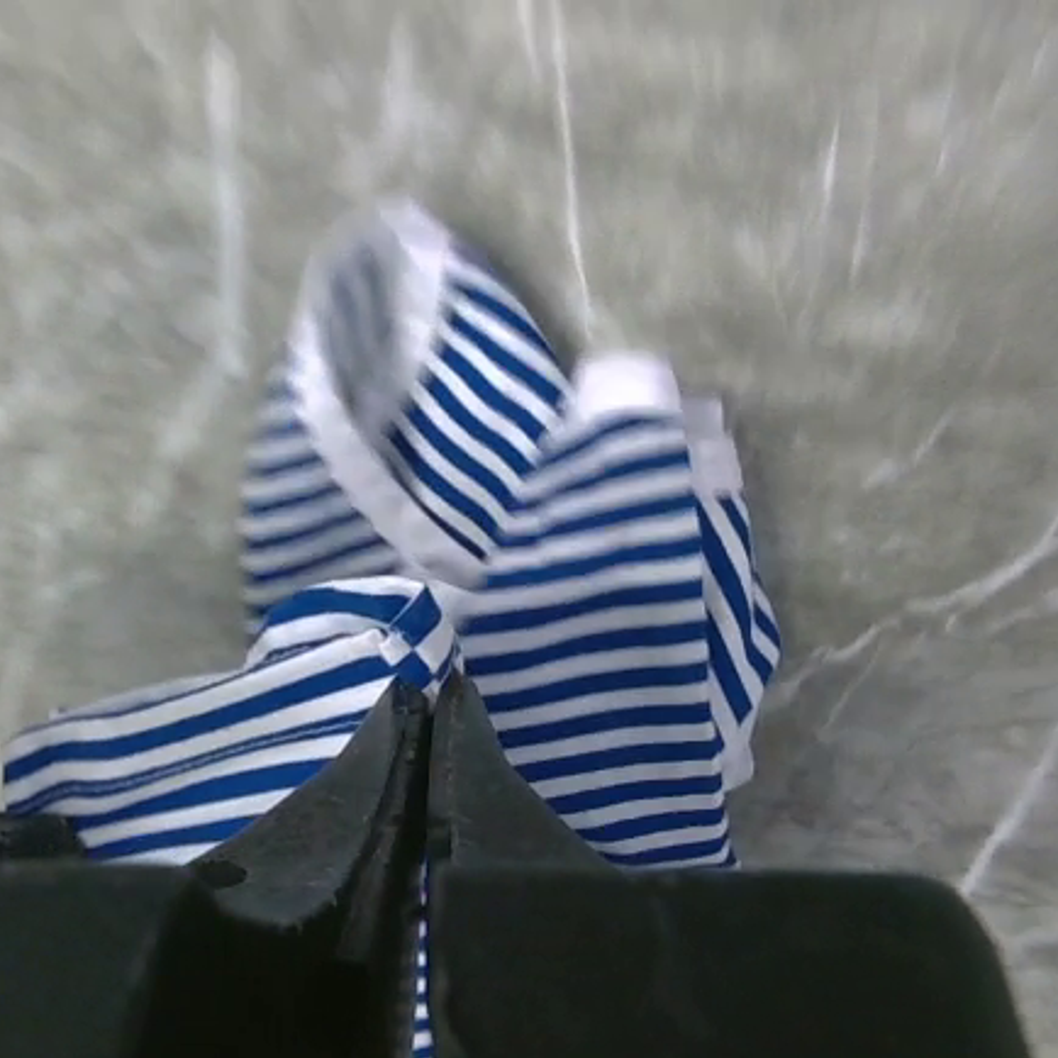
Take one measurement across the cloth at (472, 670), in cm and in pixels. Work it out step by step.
Real span ≈ 14.9 cm
Edge pixels: (242, 526), (728, 830)
Apparent span = √((728 − 242)² + (830 − 526)²) = 573 px
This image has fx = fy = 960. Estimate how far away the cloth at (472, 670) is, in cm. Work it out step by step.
Distance = focal length × real span ÷ apparent span = 960 × 14.9 ÷ 573 = 25.0 cm
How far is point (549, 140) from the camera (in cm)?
25.5
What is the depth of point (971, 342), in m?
0.221
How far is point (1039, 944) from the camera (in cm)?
22.6
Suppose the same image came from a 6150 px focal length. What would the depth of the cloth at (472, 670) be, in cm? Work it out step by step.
Distance = focal length × real span ÷ apparent span = 6150 × 14.9 ÷ 573 = 159.9 cm
